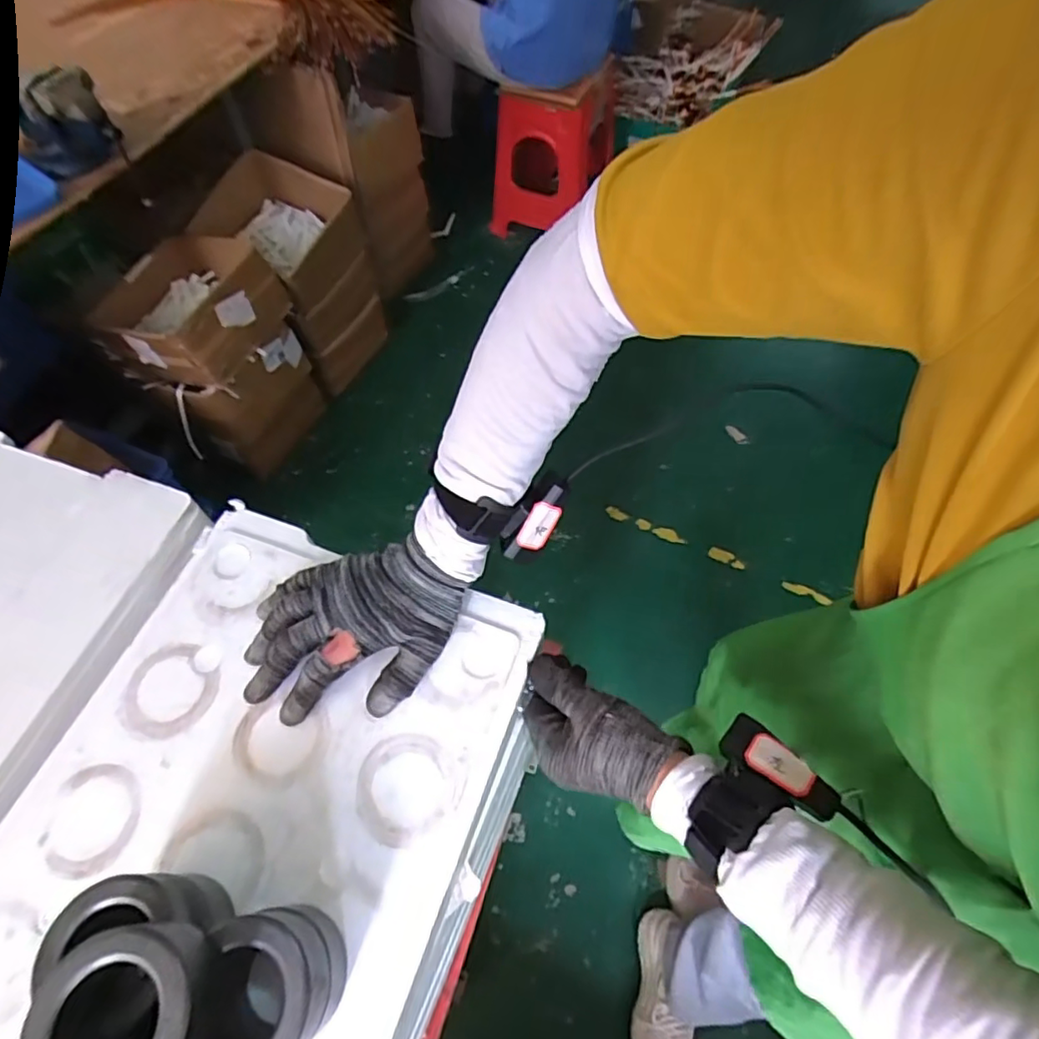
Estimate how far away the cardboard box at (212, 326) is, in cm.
141.7
